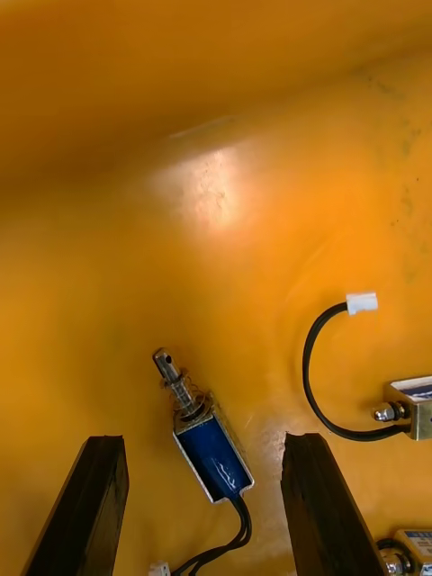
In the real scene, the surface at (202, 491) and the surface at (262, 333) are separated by 6.1 centimeters, point to point.
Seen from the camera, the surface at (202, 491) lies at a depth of 12.5 centimeters.
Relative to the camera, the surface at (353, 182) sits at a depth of 11.3 centimeters.
